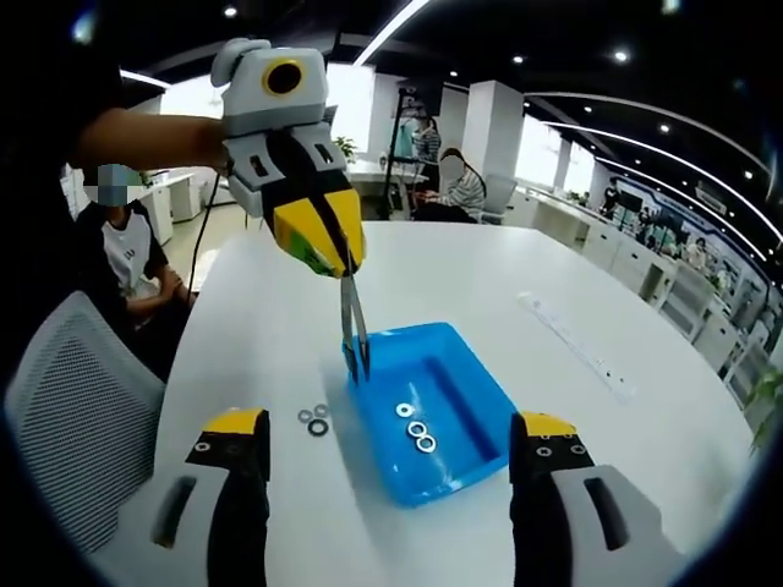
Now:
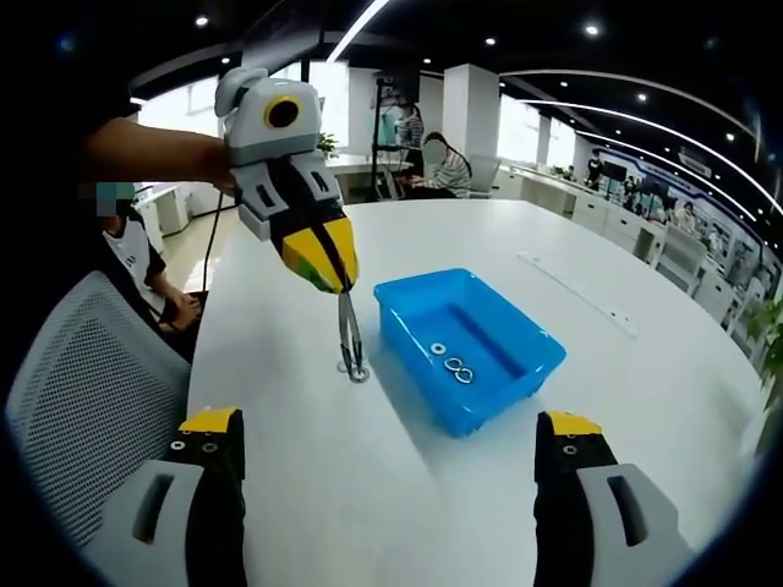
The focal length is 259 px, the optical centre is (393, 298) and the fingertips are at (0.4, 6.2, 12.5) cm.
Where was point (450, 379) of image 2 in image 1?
[410, 448]
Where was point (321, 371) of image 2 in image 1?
[284, 415]
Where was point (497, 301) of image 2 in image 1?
[475, 366]
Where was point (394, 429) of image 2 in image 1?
[343, 496]
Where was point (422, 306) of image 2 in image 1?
[397, 359]
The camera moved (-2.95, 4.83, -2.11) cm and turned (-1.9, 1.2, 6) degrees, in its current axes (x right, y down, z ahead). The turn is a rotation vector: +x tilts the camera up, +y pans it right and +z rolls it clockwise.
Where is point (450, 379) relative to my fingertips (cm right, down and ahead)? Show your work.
In image 1: (410, 448)
Lens distortion: too large to triangulate
Estimated depth ≈ 23.1 cm
Right of the camera ≈ 5.4 cm
Down from the camera ≈ 7.6 cm
Offset = (right, down, depth) − fingertips = (5.4, 7.6, 23.1) − (0.4, 6.2, 12.5) = (5.0, 1.4, 10.6) cm
Between the fingers? no
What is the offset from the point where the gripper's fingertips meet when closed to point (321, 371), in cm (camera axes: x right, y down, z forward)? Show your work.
In image 1: (284, 415)
Lens distortion: too large to triangulate
Estimated depth ≈ 23.7 cm
Right of the camera ≈ -7.0 cm
Down from the camera ≈ 7.0 cm
Offset = (right, down, depth) − fingertips = (-7.0, 7.0, 23.7) − (0.4, 6.2, 12.5) = (-7.4, 0.8, 11.2) cm
Between the fingers? no
